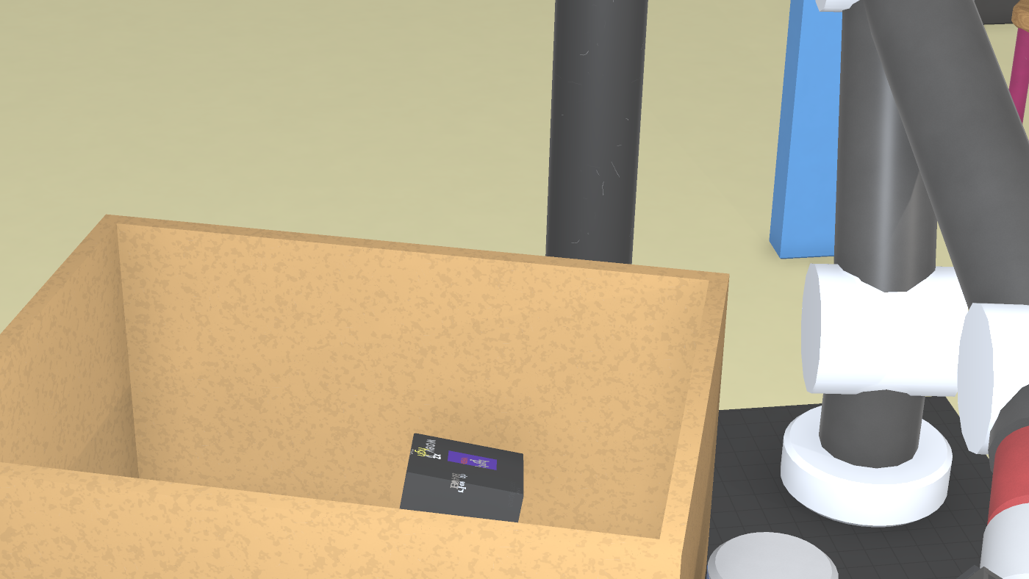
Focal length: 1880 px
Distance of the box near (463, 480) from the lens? Approximately 3.7 ft.
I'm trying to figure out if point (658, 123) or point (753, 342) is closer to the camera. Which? Point (753, 342).
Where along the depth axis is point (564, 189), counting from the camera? Approximately 3.9 ft.
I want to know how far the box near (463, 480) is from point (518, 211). Approximately 6.9 ft.
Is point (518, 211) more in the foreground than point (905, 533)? No.
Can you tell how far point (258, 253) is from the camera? Approximately 3.9 ft.
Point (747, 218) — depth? Approximately 10.5 ft.
